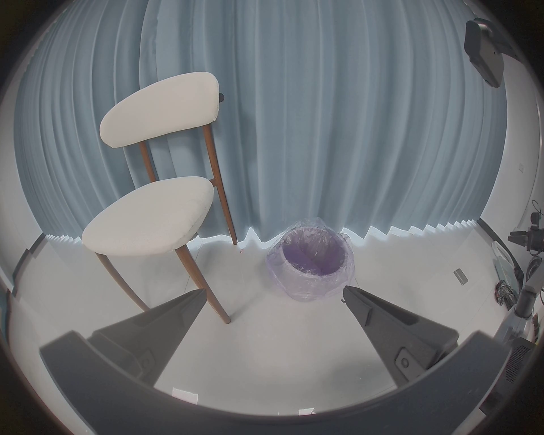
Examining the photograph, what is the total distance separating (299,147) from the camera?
1.731 feet

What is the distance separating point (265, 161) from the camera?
0.545m

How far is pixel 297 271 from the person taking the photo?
404 millimetres

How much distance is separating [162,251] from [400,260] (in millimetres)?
1052

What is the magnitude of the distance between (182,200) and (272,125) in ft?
1.332

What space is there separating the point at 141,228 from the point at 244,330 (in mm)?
476

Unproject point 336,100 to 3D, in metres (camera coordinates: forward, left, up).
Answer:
(0.432, -0.244, 0.447)

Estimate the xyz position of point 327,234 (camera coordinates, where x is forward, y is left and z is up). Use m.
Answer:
(0.528, -0.208, -0.061)

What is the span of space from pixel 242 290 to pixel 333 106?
2.748 ft

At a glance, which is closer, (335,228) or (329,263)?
(329,263)

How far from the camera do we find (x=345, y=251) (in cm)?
44.6

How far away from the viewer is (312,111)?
16.41 inches

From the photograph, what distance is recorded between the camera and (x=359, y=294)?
73 millimetres

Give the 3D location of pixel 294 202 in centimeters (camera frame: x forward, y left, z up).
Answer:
(68.4, -10.6, 7.3)

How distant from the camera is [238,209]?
0.702 meters

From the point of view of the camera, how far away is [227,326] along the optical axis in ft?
1.514

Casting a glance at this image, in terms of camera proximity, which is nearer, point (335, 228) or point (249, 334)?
point (249, 334)

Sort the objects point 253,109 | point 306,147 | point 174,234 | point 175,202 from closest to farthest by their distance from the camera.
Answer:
1. point 174,234
2. point 175,202
3. point 253,109
4. point 306,147

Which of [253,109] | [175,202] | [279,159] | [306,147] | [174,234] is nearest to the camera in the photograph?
[174,234]

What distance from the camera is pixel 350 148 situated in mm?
503

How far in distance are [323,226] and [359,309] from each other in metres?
0.507

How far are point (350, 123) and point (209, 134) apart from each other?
20.49 inches

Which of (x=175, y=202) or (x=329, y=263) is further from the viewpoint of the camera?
(x=329, y=263)
